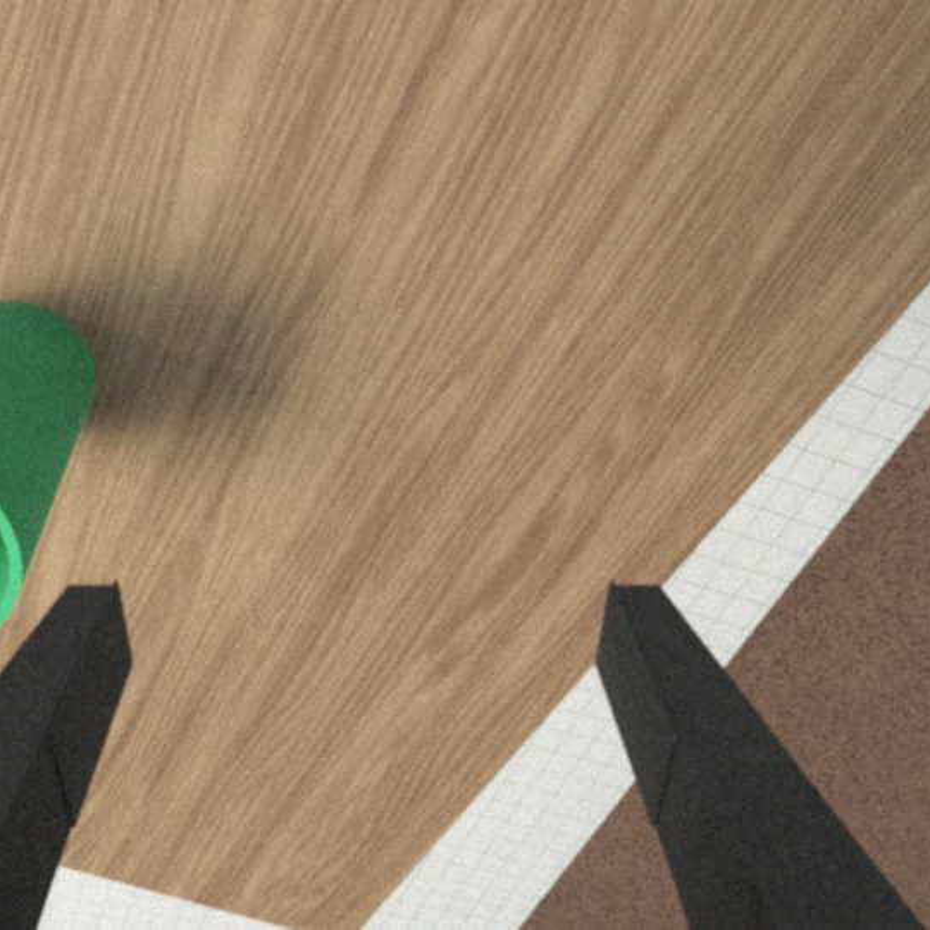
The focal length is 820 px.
The end effector points straight at the surface at (295, 133) after shifting 2 centimeters to the left and 5 centimeters up.
In gripper coordinates, the offset from the fingertips to the surface at (384, 911) is 1 centimeter to the right, 38 centimeters down and 20 centimeters forward.
Centering the tool tip on the surface at (694, 458) calls for a sideways translation of 13 centimeters to the right.
In this image, the depth of the surface at (295, 133) is roughly 26 centimeters.
